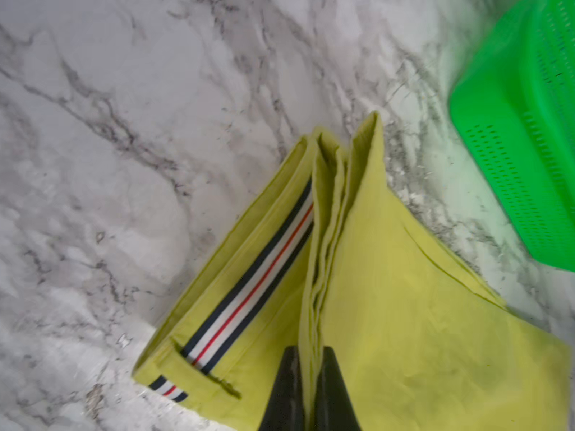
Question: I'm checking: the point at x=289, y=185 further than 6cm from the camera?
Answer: Yep.

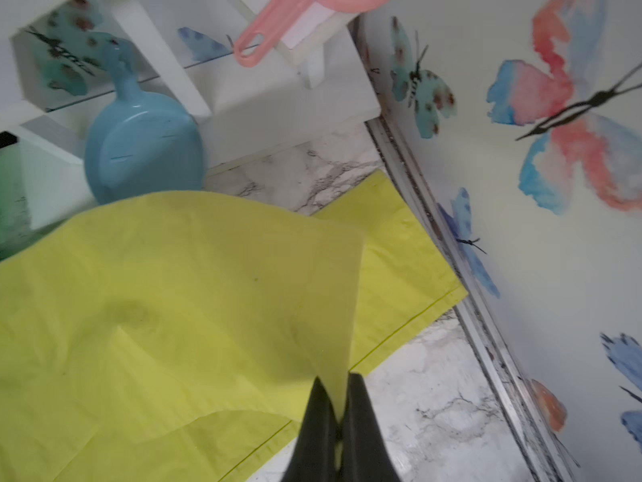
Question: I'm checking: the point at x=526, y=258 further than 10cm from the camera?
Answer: Yep.

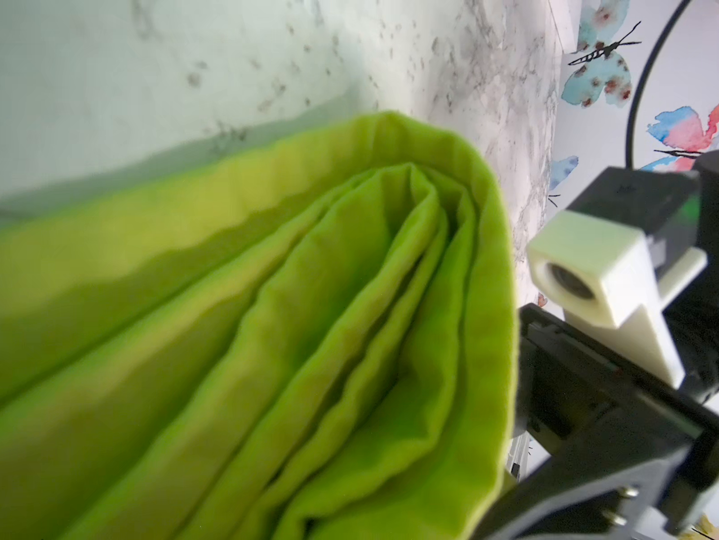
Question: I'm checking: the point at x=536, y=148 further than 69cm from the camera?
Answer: Nope.

